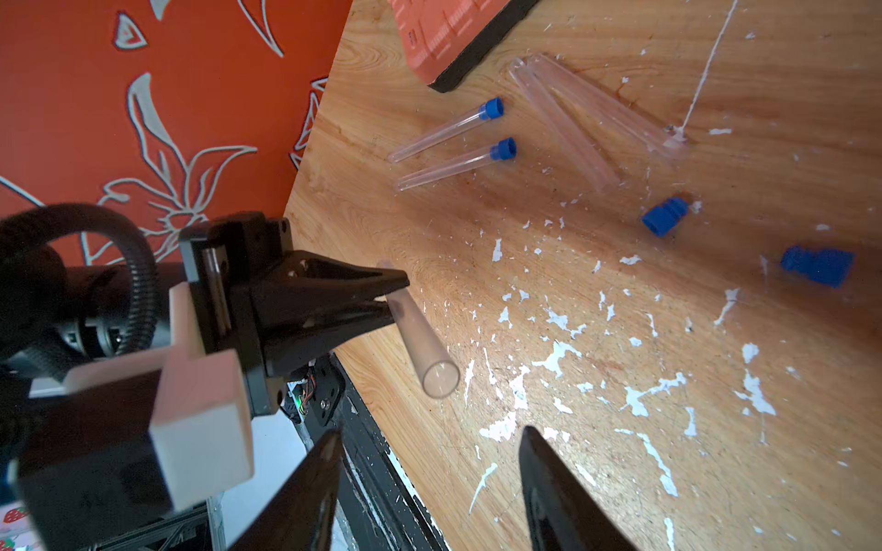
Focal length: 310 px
Prompt: If someone pokes the left side of the test tube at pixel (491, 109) from the camera's perspective, does it slide farther or closer with respect to the blue stopper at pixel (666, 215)?
Response: closer

Prompt: Which of the test tube or the blue stopper could be slid left, as the camera sees it, without getting any closer to the other?
Response: the test tube

Prompt: If a flash went off at the camera, which object would its light reach last, the test tube or the blue stopper?
Response: the test tube

Prompt: For the blue stopper and the test tube to be equally far from the camera by moving only the test tube, should the test tube go toward the camera or away from the camera?
Response: toward the camera

Prompt: With scissors working down from the picture's top, which of the blue stopper or the test tube do they reach first?
Response: the test tube

